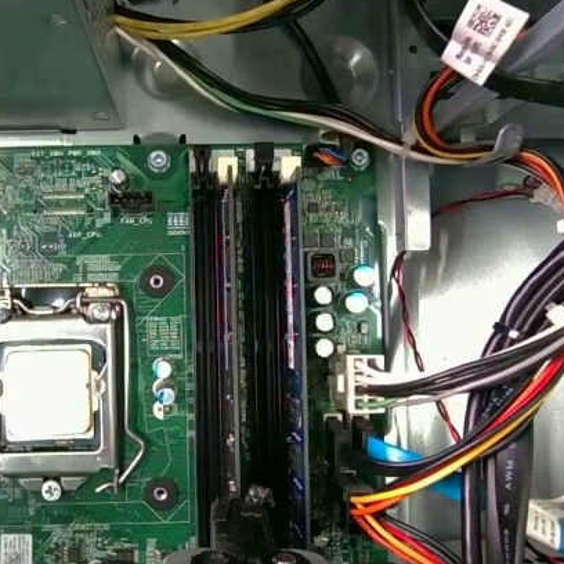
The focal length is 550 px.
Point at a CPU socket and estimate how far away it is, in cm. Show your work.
Position in the image: (55, 340)
Edge pixels: (53, 286), (59, 479)
Size in the image = sqrt((59 - 53)^2 + (479 - 286)^2) = 193 px
Actual size ≈ 6.7 cm
Depth = focal length * actual size / size in the image = 550 * 6.7 / 193 = 19.1 cm
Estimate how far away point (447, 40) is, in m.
0.139
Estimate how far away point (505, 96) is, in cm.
13.8
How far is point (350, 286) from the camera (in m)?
0.194
